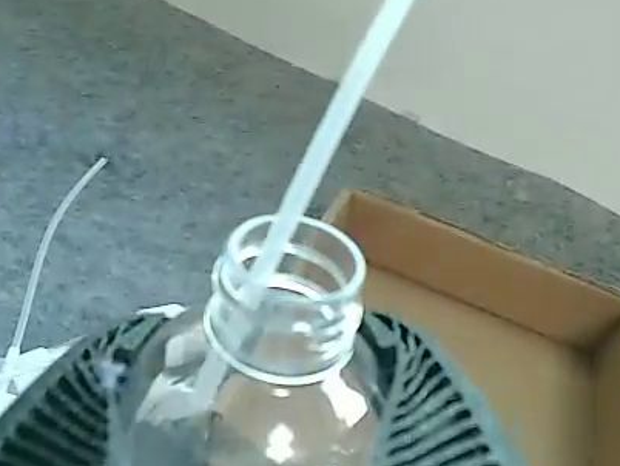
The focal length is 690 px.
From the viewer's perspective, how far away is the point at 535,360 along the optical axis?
0.347 metres

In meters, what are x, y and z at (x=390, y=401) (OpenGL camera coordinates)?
(0.011, -0.024, -0.100)

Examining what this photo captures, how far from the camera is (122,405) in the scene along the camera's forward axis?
0.327 ft

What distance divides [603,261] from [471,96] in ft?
0.453

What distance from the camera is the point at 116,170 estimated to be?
391 millimetres

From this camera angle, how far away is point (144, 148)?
412 millimetres

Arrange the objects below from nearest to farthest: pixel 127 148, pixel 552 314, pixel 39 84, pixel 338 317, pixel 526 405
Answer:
pixel 338 317 → pixel 526 405 → pixel 552 314 → pixel 127 148 → pixel 39 84

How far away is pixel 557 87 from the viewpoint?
0.444m

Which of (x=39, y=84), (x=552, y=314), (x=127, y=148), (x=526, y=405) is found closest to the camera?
(x=526, y=405)

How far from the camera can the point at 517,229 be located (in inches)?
16.95

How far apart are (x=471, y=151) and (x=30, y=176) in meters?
0.291

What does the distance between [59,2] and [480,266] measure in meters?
0.389

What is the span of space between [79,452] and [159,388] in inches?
0.62

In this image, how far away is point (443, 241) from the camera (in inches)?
13.80

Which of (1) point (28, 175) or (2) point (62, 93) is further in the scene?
(2) point (62, 93)

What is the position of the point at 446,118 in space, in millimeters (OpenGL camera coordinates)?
(97, 82, -493)

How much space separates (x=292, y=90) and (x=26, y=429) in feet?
1.429

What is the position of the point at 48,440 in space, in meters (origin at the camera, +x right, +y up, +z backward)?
(-0.033, -0.026, -0.088)

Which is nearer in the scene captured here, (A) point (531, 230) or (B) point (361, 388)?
(B) point (361, 388)

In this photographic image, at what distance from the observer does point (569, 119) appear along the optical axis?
449 mm

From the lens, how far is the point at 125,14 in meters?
0.539

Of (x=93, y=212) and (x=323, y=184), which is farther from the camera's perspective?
(x=323, y=184)
